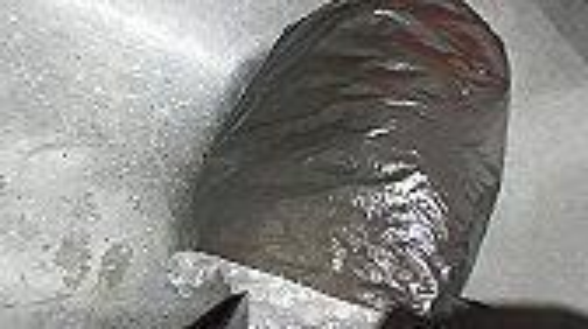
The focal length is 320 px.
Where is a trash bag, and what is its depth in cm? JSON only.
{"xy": [348, 187], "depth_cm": 19.6}
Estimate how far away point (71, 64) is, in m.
0.300
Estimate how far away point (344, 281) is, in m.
0.176
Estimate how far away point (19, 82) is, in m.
0.282
